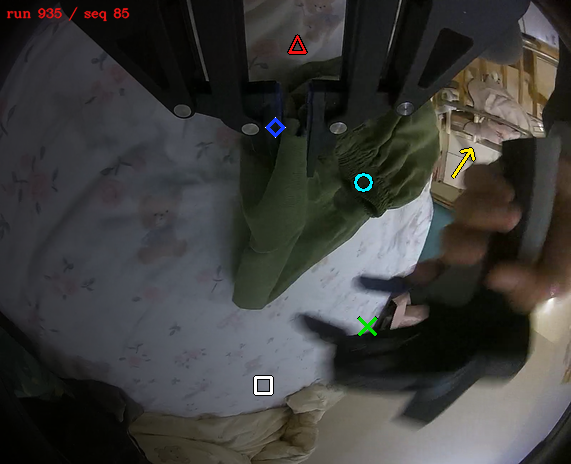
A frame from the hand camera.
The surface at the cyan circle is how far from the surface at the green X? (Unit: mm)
797 mm
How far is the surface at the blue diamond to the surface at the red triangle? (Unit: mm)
152 mm
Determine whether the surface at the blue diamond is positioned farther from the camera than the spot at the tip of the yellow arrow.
No
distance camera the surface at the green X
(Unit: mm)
846 mm
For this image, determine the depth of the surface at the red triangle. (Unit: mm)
153 mm
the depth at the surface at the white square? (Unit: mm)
428 mm
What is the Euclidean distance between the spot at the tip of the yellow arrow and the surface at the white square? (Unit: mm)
2767 mm
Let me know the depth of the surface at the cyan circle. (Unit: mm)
258 mm
